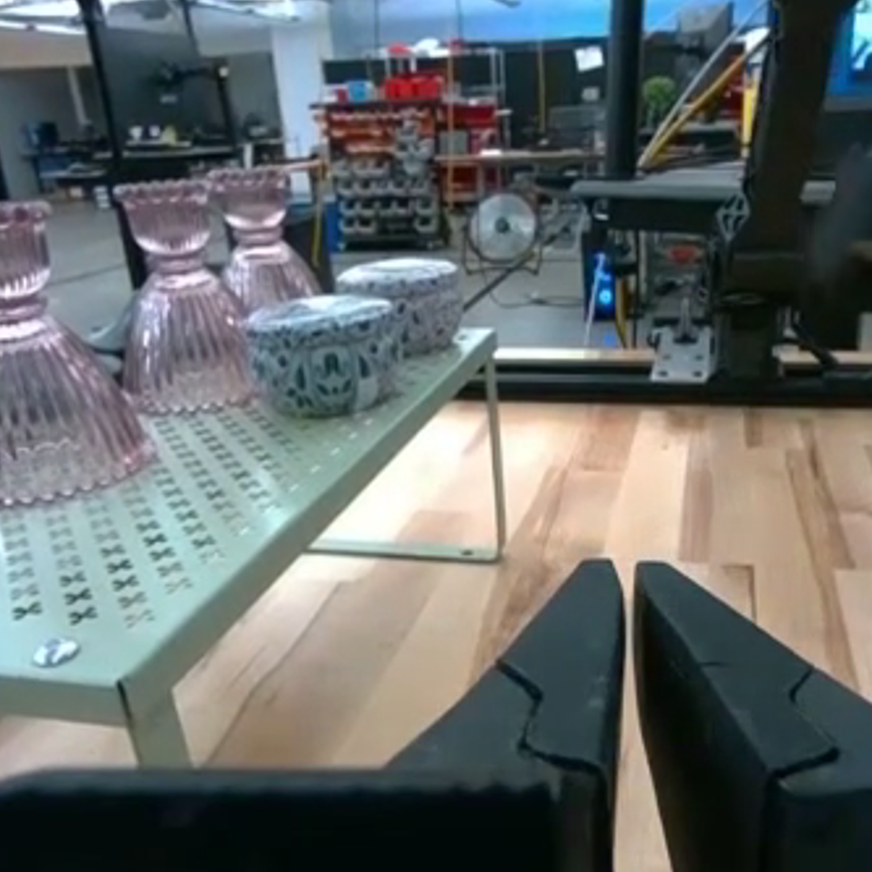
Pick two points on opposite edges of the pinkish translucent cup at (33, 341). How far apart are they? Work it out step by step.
True size ≈ 9.7 cm
Opposite edges: (20, 205), (48, 499)
Apparent size = √((48 - 20)² + (499 - 205)²) = 295 px
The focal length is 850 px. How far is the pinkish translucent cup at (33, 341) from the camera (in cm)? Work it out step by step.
Distance from the camera = focal length · true size / apparent size = 850 · 9.7 / 295 = 27.9 cm
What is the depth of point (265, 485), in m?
0.29
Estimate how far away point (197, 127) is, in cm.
362.4
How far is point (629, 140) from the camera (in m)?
1.28
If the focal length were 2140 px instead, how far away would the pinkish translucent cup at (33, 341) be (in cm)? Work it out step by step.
Distance from the camera = focal length · true size / apparent size = 2140 · 9.7 / 295 = 70.4 cm
